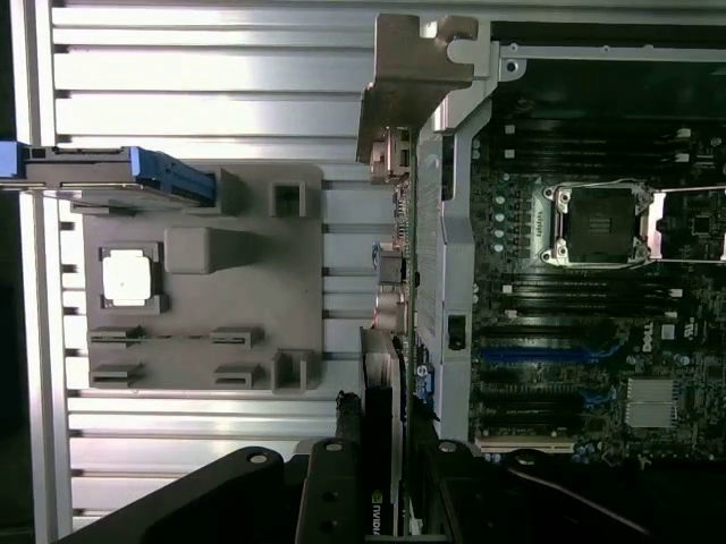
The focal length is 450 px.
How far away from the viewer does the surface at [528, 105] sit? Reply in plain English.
35.4 cm, roughly.

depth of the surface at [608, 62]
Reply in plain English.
It's roughly 24.4 cm from the lens.

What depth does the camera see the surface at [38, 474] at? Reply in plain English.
Roughly 43.2 cm from the viewpoint.

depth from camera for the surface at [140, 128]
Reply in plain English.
That's 41.1 cm.

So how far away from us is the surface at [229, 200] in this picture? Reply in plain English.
Close to 39.3 cm.

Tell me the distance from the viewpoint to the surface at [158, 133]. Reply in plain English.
Looks like 41.1 cm.

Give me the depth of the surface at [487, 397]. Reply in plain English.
Around 40.7 cm.

